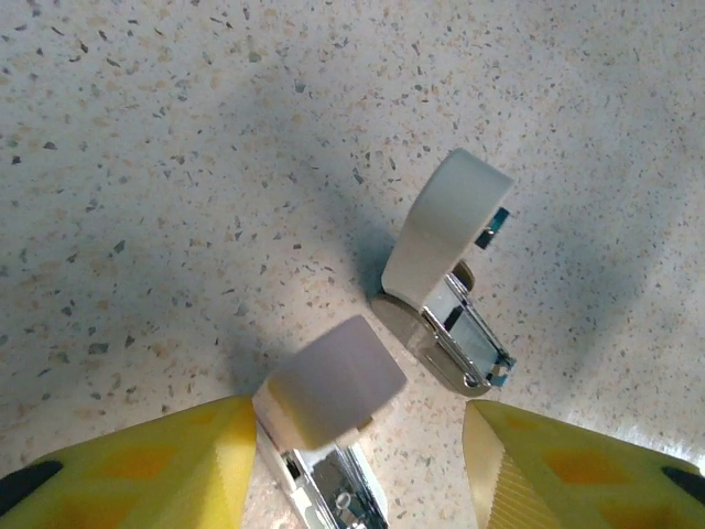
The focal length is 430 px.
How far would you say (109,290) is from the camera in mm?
118

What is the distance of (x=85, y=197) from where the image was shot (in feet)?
0.381

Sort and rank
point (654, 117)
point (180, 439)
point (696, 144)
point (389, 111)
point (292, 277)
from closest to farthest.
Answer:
point (180, 439) < point (292, 277) < point (389, 111) < point (654, 117) < point (696, 144)

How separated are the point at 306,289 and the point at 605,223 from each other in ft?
0.556

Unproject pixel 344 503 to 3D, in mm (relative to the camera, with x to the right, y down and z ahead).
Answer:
(-2, 71, 127)

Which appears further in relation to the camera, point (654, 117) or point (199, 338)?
point (654, 117)

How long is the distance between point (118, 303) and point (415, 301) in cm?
8.5

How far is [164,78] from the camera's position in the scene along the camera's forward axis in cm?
12.7

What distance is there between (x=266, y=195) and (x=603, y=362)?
0.616ft

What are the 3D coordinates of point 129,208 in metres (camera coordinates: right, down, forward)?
(-0.063, -0.016, 0.121)

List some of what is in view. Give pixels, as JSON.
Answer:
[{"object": "stapler", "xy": [336, 380]}]

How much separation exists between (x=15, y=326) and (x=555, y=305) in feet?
0.670

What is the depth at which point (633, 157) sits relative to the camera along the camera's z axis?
237 mm

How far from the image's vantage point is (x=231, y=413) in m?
0.080

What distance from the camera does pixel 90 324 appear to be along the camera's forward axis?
115 mm

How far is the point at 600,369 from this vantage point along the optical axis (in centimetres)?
21.5

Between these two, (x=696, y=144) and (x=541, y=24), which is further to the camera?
(x=696, y=144)

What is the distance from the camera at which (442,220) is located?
93mm
